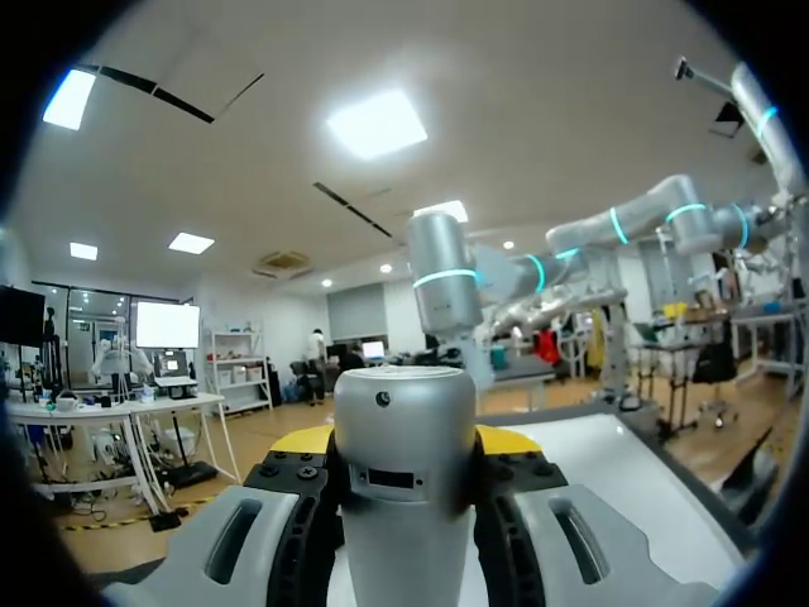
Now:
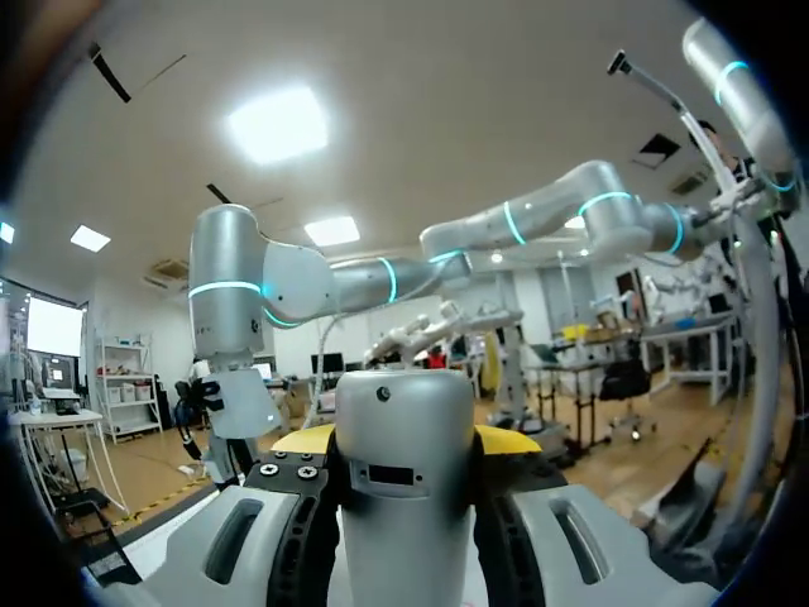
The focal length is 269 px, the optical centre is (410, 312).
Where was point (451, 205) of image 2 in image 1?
[552, 183]
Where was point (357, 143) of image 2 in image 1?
[456, 133]
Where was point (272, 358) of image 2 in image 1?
[385, 336]
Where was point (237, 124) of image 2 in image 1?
[336, 128]
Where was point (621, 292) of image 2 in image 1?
[717, 269]
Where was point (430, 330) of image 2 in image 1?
[546, 309]
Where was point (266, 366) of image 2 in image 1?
[379, 343]
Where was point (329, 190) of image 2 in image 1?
[435, 178]
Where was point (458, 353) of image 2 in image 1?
[565, 329]
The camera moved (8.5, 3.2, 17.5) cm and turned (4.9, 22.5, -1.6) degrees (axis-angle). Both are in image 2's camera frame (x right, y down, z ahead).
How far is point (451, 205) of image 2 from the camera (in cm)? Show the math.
Same point in image 1: (552, 183)
Lens distortion: too large to triangulate
Estimated depth ≈ 302.4 cm
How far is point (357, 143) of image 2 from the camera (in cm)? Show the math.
Same point in image 1: (456, 133)
Lens distortion: too large to triangulate
Estimated depth ≈ 183.1 cm
